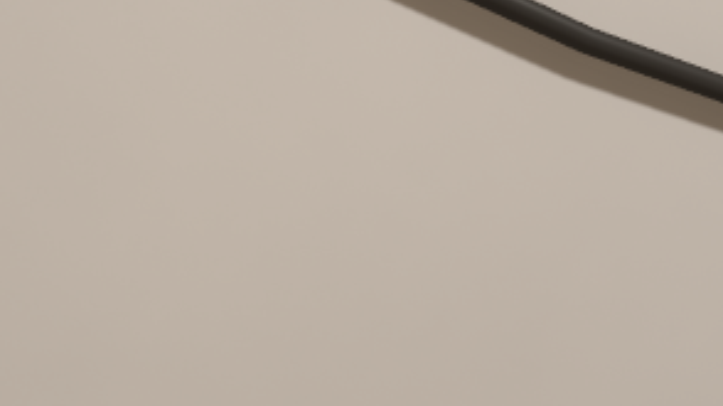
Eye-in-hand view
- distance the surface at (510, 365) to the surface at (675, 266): 1.7 inches
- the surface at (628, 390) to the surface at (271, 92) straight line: 4.0 inches
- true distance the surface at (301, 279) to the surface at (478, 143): 1.8 inches
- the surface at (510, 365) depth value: 7.1 inches
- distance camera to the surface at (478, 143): 6.8 inches
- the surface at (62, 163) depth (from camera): 6.3 inches
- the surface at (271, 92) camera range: 6.4 inches
